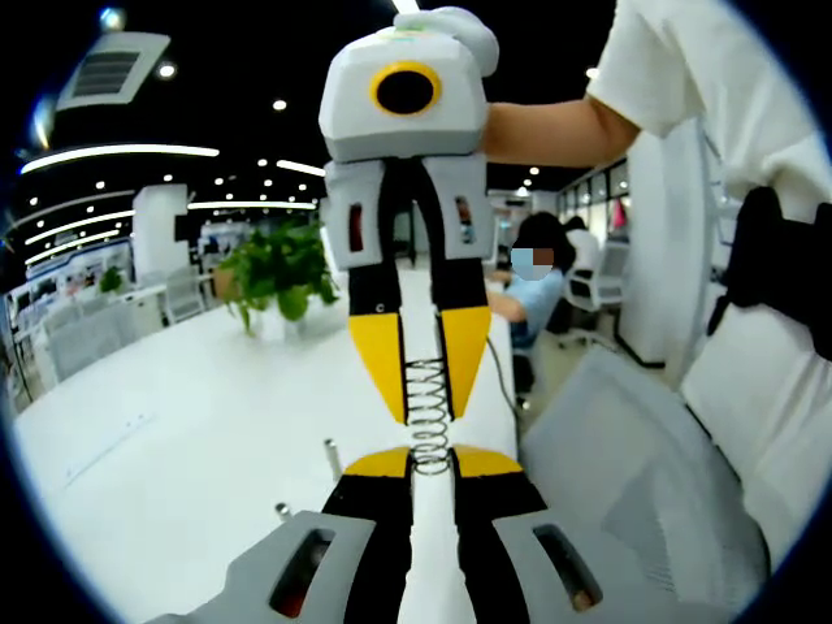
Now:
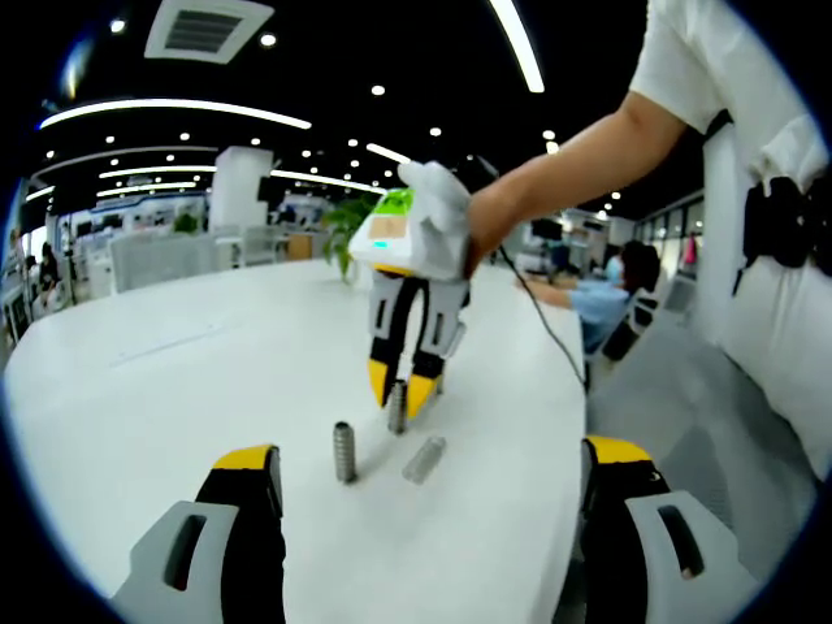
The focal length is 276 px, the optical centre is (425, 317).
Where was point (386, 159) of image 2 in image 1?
[298, 173]
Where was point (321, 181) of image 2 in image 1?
[238, 206]
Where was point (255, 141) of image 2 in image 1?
[167, 177]
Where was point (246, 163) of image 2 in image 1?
[161, 202]
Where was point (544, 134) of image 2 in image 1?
hidden
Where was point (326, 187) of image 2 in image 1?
[245, 211]
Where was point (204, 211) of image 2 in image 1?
[130, 258]
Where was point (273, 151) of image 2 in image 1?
[186, 184]
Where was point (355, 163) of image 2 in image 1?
[268, 182]
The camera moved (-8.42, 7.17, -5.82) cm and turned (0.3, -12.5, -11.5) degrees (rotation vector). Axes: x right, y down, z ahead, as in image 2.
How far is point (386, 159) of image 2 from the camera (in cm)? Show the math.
Same point in image 1: (298, 173)
Lens distortion: too large to triangulate
Depth ≈ 532.1 cm
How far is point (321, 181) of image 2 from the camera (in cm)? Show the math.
Same point in image 1: (238, 206)
Lens distortion: too large to triangulate
Depth ≈ 527.7 cm
